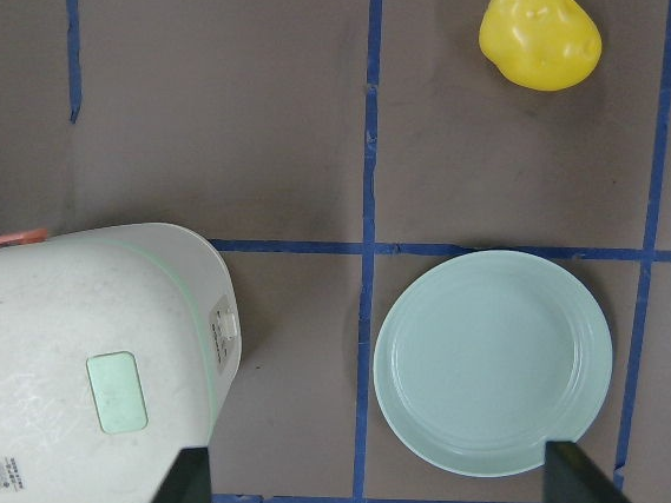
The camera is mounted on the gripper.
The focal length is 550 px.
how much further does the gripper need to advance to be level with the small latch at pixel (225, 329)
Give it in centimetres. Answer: 23.8cm.
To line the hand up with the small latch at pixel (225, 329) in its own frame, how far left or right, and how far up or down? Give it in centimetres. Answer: Left by 9.0cm, down by 2.2cm.
